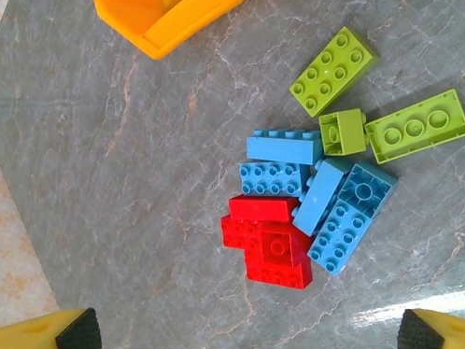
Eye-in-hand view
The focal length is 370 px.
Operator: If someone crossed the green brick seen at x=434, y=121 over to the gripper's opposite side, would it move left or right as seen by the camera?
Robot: left
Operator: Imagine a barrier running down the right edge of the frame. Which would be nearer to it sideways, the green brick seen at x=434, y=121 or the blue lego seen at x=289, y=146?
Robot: the green brick
